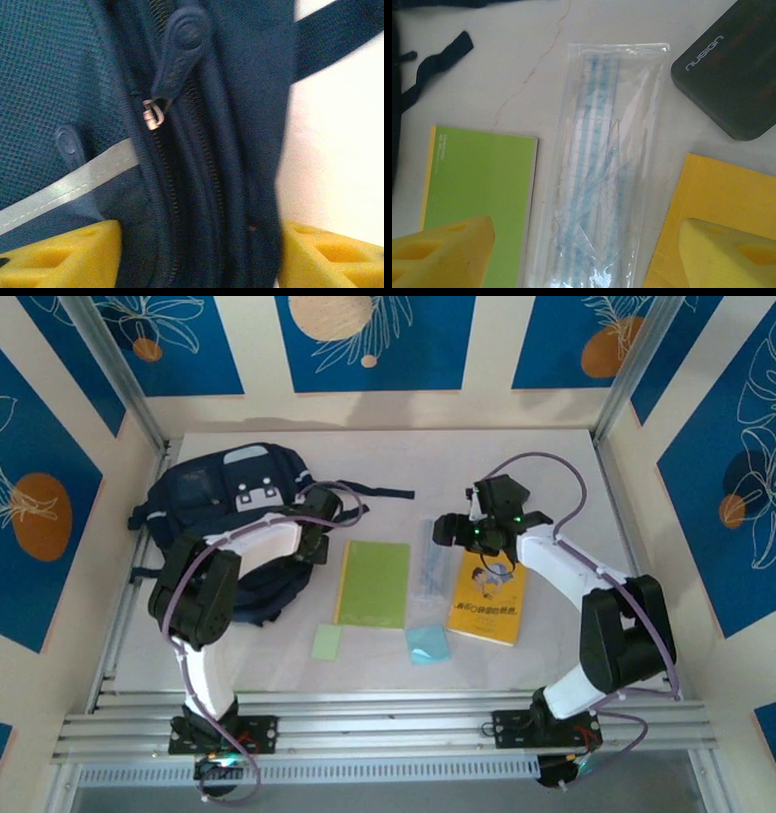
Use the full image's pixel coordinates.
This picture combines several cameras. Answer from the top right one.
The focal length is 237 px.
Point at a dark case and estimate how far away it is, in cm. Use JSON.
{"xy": [731, 66], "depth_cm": 14.1}
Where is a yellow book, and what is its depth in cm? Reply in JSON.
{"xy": [710, 192], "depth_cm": 15.3}
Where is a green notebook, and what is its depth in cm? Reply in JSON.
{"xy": [482, 180], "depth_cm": 23.7}
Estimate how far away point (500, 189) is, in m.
0.228
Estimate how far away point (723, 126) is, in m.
0.147
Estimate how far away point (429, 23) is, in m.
0.290
